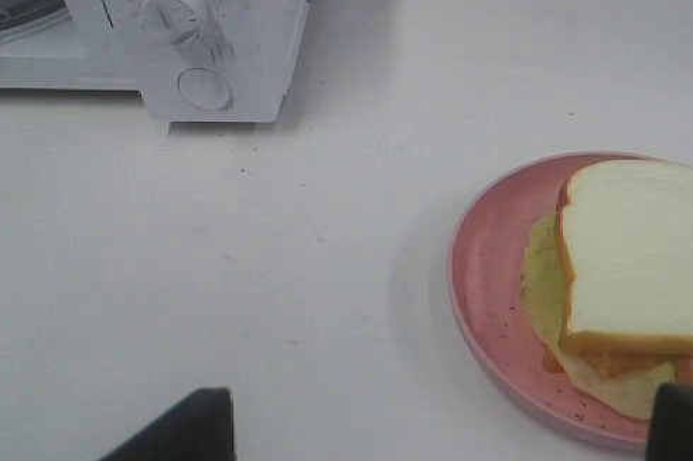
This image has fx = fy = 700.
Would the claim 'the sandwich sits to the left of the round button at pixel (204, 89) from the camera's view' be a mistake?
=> yes
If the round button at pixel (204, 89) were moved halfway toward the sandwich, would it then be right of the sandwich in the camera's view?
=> no
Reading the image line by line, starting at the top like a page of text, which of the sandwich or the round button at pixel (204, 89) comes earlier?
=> the round button
